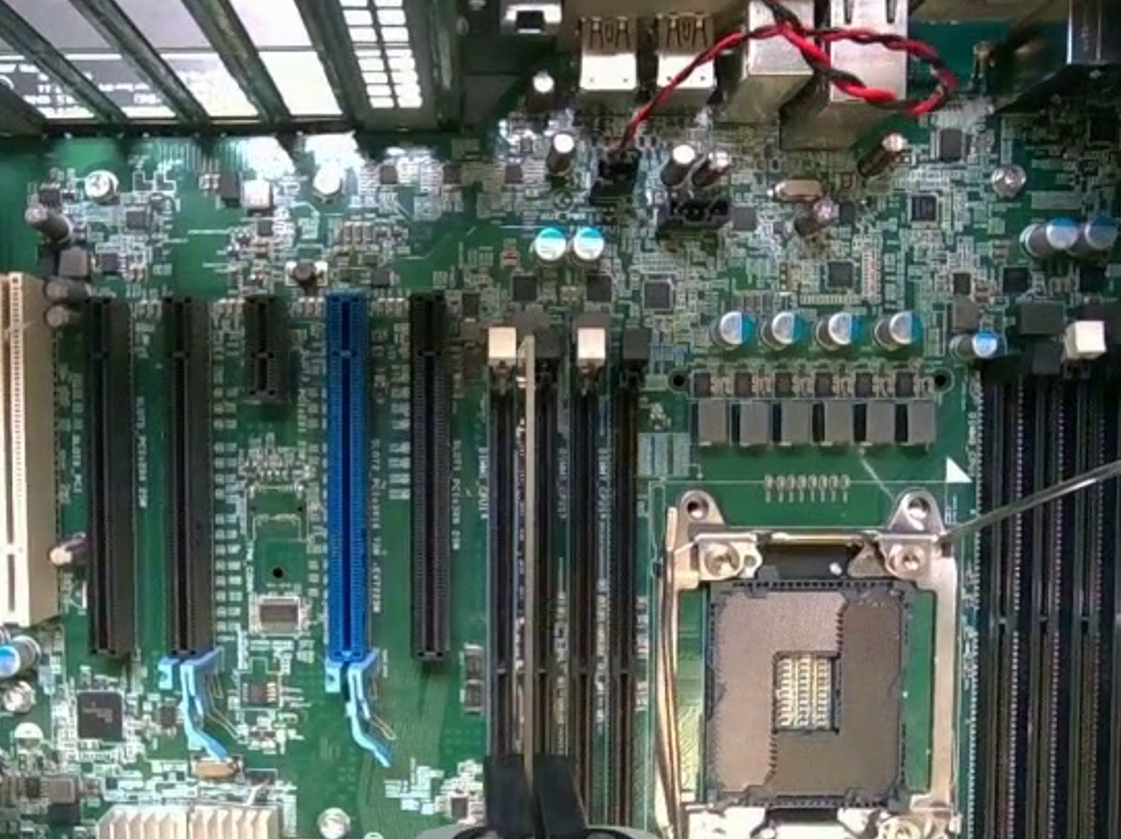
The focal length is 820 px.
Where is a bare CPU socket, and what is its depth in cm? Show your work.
Position in the image: (805, 684)
Opposite edges: (803, 804), (809, 583)
Size in the image = sqrt((809 - 803)^2 + (804 - 583)^2) = 221 px
True size: about 5.7 cm
Depth = focal length * true size / size in the image = 820 * 5.7 / 221 = 21.1 cm
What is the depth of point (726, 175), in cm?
20.4
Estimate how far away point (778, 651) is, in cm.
20.6
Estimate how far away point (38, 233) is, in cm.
20.8
